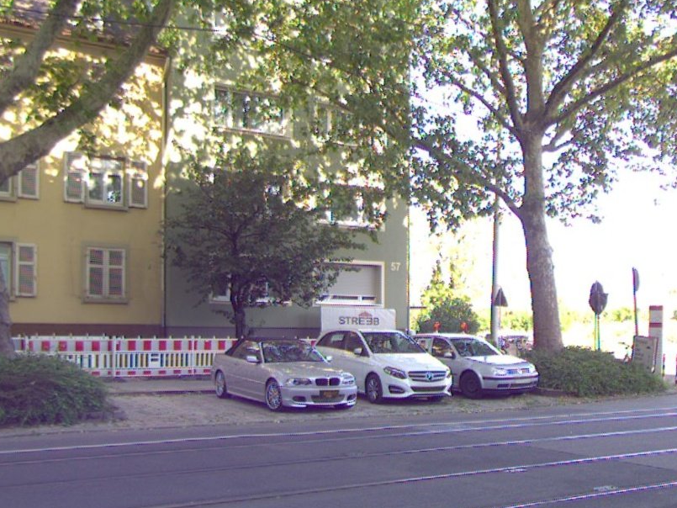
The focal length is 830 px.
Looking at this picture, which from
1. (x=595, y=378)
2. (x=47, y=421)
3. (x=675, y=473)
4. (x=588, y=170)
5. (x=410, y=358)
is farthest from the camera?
(x=588, y=170)

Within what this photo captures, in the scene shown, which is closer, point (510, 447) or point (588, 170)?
point (510, 447)

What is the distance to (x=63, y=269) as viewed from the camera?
26.7 meters

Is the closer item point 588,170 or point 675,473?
point 675,473

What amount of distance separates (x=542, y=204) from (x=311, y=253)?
25.1 ft

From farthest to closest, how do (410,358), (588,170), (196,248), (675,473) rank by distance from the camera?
(196,248) → (588,170) → (410,358) → (675,473)

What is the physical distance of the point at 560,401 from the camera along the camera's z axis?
54.9 feet

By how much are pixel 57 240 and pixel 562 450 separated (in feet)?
68.8

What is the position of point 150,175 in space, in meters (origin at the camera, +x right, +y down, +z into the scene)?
(-6.28, -2.49, 28.43)

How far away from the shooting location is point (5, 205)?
85.3 feet

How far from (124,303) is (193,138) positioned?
584 centimetres

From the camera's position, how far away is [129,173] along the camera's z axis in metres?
28.0

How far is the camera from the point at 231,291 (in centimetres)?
2946

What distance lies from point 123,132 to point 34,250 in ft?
15.7

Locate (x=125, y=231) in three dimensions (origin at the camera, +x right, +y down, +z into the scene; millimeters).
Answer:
(-7005, -681, 27849)

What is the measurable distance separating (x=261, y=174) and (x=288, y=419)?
15.4 m

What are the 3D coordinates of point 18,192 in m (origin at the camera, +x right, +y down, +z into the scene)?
(-9.86, -1.80, 26.18)

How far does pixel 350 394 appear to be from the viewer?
16.0 metres

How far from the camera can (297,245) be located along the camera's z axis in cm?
2602

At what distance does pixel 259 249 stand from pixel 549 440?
18519 millimetres

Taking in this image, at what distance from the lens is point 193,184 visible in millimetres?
28576

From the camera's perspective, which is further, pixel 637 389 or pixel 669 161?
pixel 669 161

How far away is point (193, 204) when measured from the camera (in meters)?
25.7
